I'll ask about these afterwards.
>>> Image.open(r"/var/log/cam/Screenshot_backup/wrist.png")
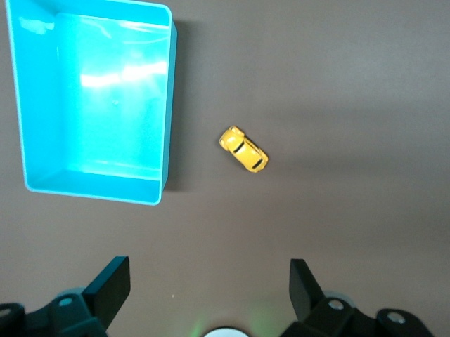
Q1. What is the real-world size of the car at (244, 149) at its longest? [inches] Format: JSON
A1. {"result_in": 4.2}

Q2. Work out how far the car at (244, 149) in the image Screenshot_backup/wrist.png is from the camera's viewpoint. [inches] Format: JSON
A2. {"result_in": 20.7}

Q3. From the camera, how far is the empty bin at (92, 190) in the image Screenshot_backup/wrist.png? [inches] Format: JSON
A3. {"result_in": 19.8}

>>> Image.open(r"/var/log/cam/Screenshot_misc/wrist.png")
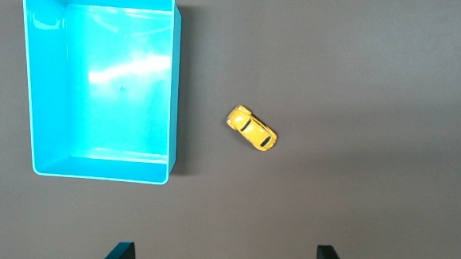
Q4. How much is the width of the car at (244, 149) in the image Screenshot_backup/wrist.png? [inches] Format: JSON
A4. {"result_in": 1.8}

